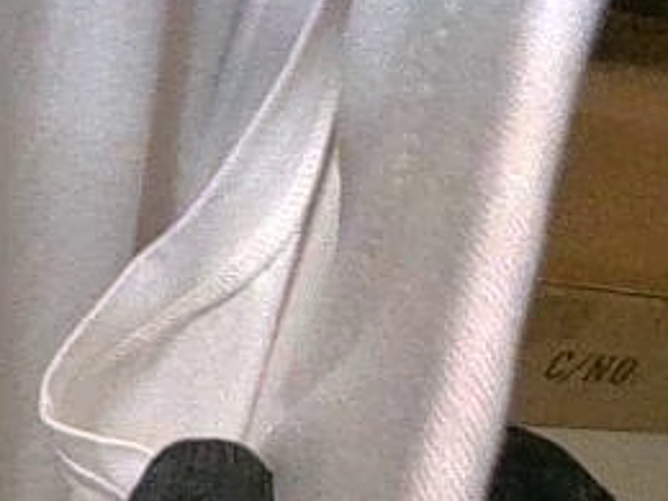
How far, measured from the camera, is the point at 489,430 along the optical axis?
2.76 inches

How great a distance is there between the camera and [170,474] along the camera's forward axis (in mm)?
76

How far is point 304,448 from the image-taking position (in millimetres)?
88

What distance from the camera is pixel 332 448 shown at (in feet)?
0.27

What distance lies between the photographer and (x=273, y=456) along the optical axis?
0.10m

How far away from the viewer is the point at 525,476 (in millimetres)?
72

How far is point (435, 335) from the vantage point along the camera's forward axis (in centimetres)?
7.1

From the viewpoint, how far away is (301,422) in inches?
3.69

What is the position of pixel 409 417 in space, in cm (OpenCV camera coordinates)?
(0.5, 1.2, 7.2)

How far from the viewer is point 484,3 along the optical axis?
0.232ft
